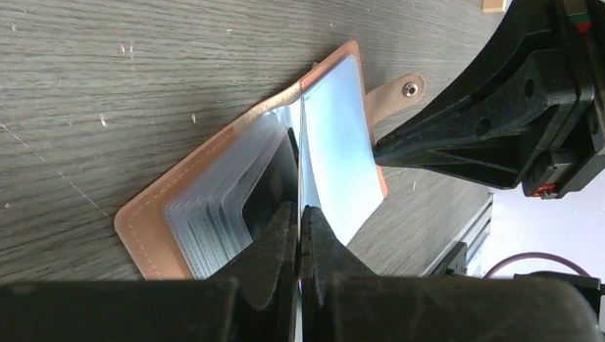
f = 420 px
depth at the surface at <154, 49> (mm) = 134
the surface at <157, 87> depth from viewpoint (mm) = 137
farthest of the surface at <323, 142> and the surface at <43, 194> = surface at <323, 142>
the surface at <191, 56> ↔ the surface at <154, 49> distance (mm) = 15
